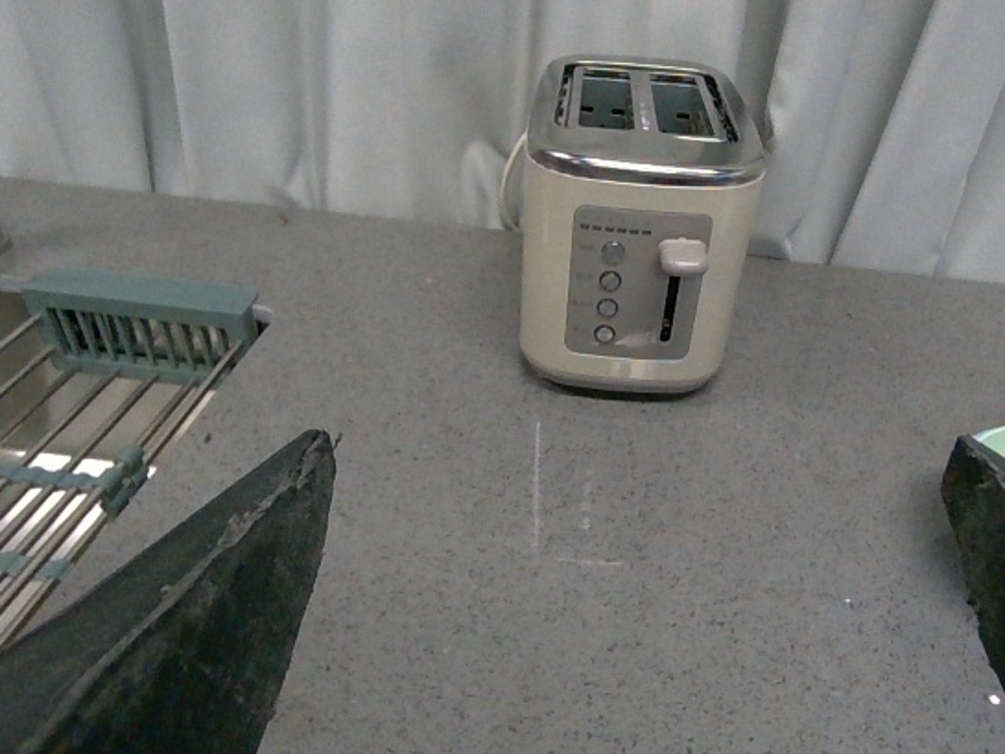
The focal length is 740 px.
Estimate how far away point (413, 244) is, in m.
0.714
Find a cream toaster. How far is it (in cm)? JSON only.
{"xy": [644, 155], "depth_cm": 43.8}
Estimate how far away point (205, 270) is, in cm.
65.8
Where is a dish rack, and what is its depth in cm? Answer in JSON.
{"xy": [111, 362], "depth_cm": 63.1}
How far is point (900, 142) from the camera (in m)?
0.635
